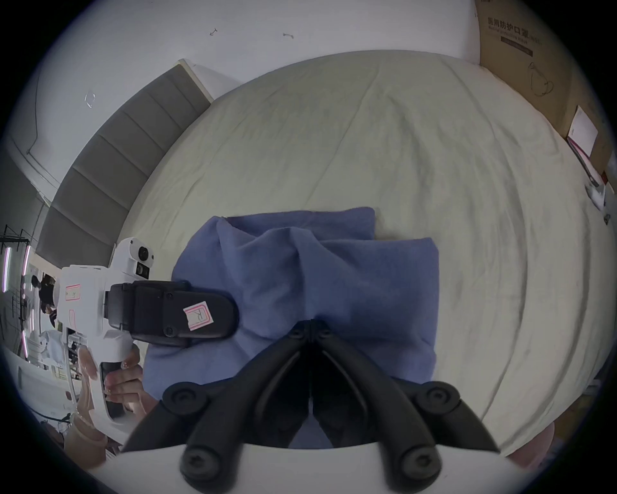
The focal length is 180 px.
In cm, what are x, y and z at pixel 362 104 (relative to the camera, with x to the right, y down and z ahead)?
(8.9, -23.4, 23.0)

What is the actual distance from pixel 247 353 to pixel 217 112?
2.552 ft

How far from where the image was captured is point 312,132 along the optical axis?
0.753 ft

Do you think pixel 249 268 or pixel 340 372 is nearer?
pixel 340 372

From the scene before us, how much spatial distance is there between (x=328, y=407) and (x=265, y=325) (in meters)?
0.079

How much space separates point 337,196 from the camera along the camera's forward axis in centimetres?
17.1

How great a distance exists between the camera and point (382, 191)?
0.157 meters

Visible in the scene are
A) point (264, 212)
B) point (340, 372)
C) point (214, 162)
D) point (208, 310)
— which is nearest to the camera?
point (340, 372)

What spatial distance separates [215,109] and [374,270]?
863 millimetres

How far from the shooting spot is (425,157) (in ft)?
0.510

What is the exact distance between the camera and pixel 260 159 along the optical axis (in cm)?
24.1

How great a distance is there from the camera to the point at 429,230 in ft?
0.423

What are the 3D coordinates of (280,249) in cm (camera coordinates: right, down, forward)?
(-2.1, 0.1, 13.5)

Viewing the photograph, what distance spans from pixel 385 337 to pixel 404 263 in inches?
2.07

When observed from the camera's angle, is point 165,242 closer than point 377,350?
No

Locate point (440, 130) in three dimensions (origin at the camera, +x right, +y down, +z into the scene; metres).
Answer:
(0.171, -0.151, 0.163)

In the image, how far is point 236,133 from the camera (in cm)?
32.0

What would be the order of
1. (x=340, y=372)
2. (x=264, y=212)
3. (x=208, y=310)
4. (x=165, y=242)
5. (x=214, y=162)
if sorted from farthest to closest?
1. (x=214, y=162)
2. (x=165, y=242)
3. (x=264, y=212)
4. (x=208, y=310)
5. (x=340, y=372)

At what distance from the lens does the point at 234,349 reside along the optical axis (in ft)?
0.443

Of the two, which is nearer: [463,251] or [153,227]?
[463,251]

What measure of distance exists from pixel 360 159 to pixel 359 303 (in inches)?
5.95

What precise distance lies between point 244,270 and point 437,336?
0.153 meters

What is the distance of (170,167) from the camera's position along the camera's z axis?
0.422 m
